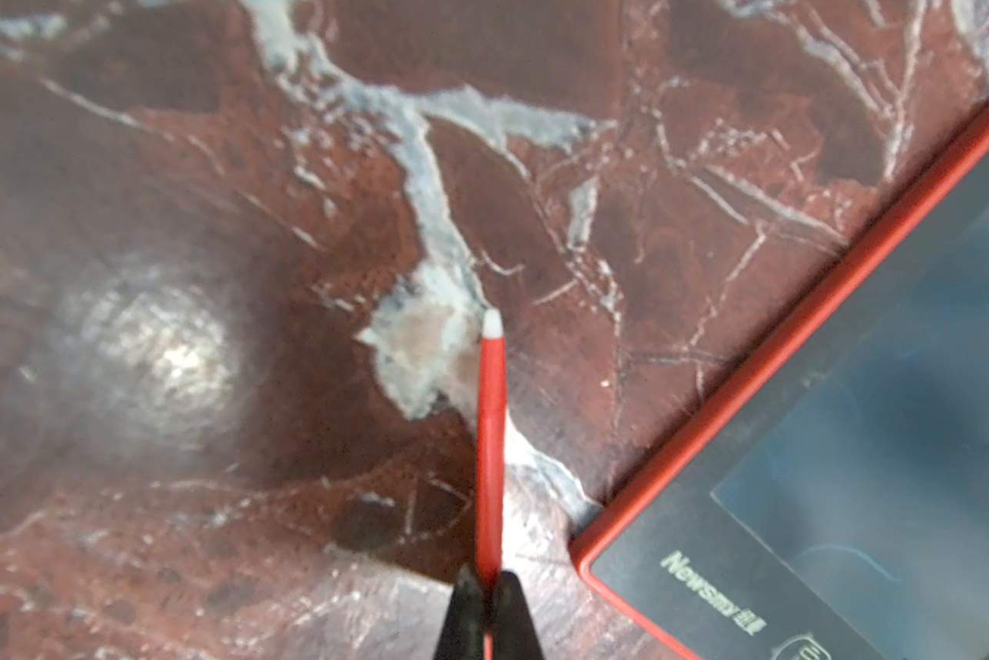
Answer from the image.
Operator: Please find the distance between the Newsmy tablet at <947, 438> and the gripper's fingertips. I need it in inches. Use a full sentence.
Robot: The straight-line distance between the gripper tips and the Newsmy tablet at <947, 438> is 4 in.
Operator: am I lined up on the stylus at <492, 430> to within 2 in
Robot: Yes.
